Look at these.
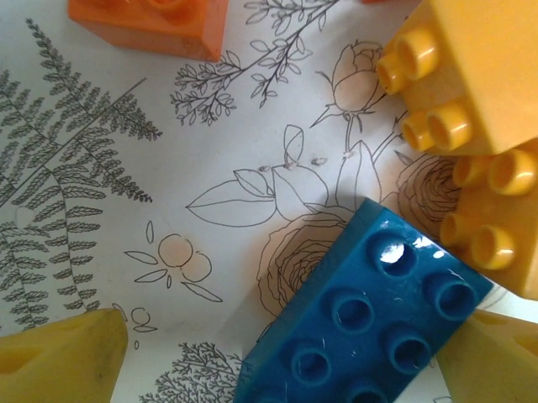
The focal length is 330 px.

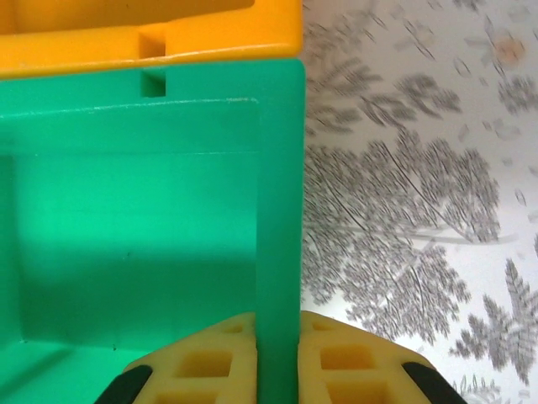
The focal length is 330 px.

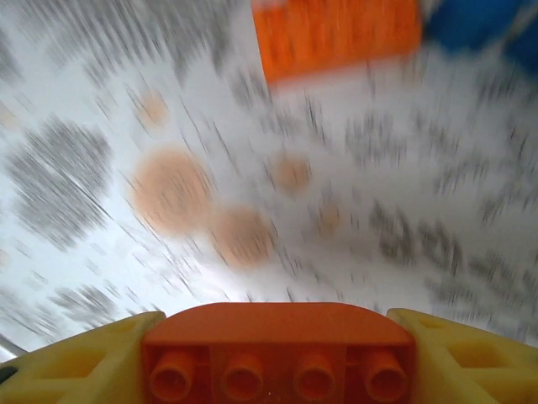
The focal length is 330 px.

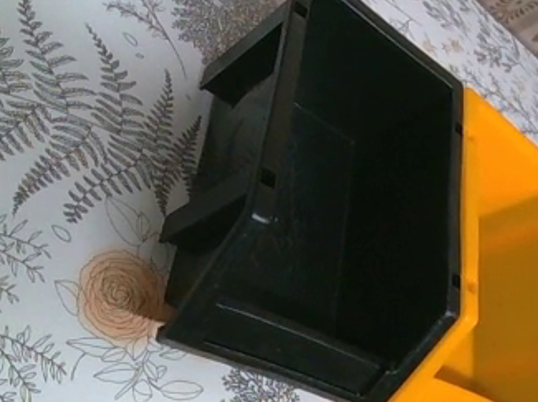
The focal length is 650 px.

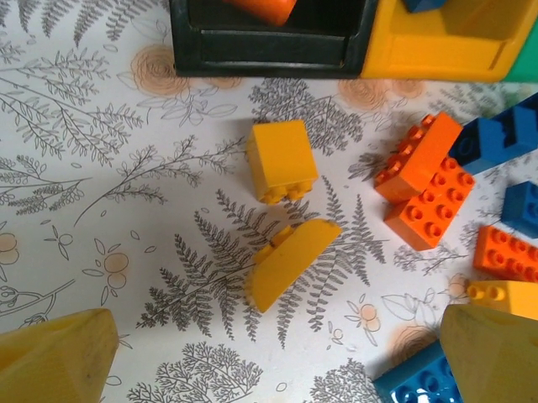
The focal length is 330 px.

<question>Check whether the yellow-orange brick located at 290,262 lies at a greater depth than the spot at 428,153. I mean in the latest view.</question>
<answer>no</answer>
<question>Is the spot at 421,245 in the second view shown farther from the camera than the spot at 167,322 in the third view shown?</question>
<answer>yes</answer>
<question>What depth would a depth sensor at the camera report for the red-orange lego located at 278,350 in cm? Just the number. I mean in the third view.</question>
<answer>6.8</answer>
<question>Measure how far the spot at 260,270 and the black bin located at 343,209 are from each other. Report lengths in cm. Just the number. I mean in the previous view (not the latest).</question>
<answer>7.6</answer>
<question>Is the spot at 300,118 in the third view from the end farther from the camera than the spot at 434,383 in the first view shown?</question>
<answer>yes</answer>
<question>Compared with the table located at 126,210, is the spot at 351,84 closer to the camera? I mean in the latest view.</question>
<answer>no</answer>
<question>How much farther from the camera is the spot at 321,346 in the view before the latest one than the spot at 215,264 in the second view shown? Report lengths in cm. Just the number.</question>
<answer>12.3</answer>
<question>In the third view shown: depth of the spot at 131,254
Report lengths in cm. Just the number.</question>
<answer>16.2</answer>
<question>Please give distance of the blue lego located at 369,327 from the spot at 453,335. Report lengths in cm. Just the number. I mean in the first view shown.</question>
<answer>2.5</answer>
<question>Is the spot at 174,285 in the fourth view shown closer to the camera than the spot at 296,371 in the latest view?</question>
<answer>no</answer>
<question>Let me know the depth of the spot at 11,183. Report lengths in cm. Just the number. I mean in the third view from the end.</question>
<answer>16.7</answer>
